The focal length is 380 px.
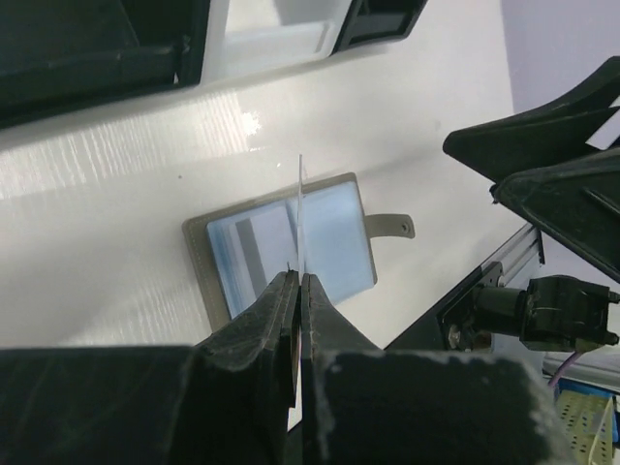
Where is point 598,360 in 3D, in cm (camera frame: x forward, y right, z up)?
(71.4, 54.1, -23.7)

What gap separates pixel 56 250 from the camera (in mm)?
193

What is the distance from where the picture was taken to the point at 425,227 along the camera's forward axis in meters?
0.444

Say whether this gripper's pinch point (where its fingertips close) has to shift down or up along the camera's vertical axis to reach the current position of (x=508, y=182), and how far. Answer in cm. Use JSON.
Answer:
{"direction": "up", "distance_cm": 4.0}

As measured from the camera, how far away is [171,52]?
19.1 cm

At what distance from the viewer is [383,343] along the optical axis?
38.5 centimetres

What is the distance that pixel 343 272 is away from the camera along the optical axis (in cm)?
32.3

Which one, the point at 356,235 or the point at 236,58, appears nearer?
the point at 236,58

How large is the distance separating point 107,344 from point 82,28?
170mm

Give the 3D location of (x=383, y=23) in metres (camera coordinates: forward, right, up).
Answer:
(0.328, 0.060, 0.186)

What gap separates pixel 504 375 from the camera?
3.2cm

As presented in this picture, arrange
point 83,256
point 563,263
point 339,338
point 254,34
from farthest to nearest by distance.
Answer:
point 563,263 > point 254,34 > point 83,256 > point 339,338

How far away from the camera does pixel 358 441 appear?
2.9 cm

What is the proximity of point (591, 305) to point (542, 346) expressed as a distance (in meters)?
0.069

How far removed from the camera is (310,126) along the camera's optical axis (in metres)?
0.319

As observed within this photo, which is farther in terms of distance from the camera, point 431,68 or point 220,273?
point 431,68

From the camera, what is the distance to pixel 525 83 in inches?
25.62

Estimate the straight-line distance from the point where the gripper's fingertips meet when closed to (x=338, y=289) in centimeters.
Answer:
17.5

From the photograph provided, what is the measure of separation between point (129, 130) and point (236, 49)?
78mm

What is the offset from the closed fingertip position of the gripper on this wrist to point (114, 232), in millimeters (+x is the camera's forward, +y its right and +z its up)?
(63, -108, 18)

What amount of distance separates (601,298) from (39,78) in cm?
51.7

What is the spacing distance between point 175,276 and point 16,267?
80 mm

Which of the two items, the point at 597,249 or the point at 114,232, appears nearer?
the point at 597,249

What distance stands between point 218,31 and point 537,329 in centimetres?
44.0

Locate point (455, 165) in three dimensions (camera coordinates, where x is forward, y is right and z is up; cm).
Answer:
(50.0, 18.7, 9.4)

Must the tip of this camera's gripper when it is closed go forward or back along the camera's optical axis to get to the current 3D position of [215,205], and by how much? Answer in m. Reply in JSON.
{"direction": "forward", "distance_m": 0.108}

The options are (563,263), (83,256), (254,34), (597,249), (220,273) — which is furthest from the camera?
(563,263)
